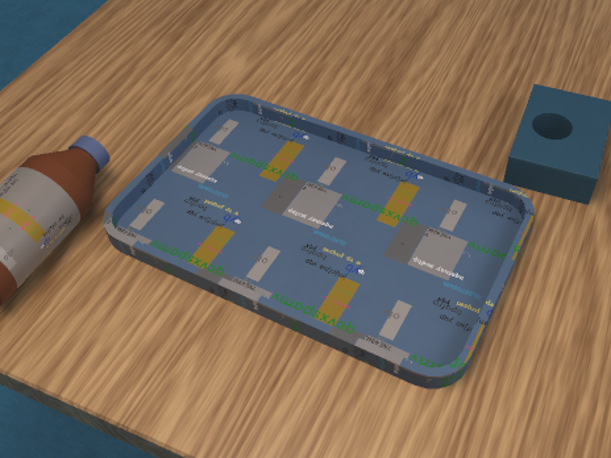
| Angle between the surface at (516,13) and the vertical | 90 degrees |
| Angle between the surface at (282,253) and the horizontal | 0 degrees |
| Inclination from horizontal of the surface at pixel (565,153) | 0 degrees |
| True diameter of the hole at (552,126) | 0.033m |
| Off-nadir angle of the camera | 40 degrees |
